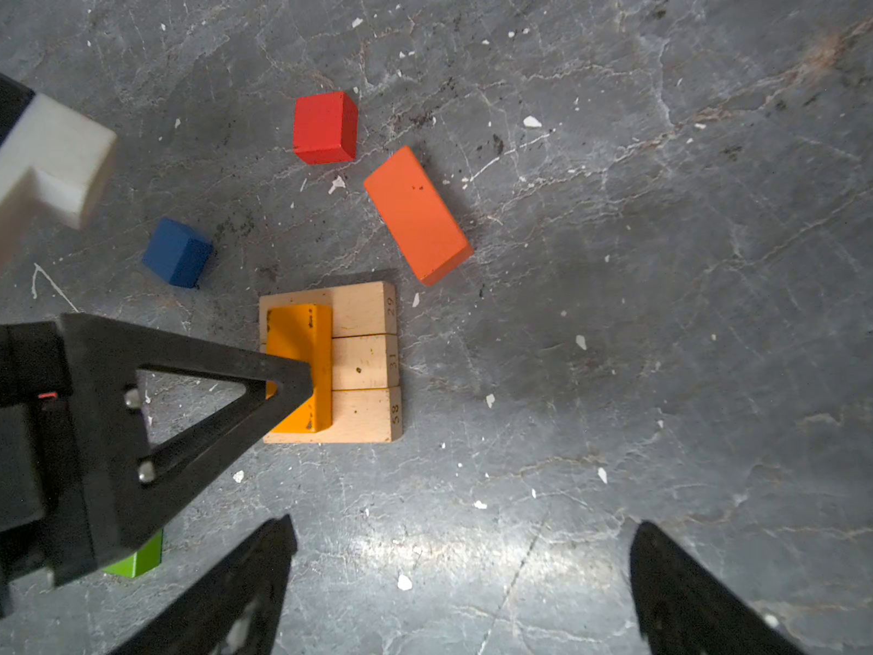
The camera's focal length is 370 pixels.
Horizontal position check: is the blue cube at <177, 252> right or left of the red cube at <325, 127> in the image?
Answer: Left.
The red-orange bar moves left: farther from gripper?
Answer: Yes.
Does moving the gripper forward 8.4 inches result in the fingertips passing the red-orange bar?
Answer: Yes.
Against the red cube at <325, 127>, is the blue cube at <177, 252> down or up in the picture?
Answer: Down.
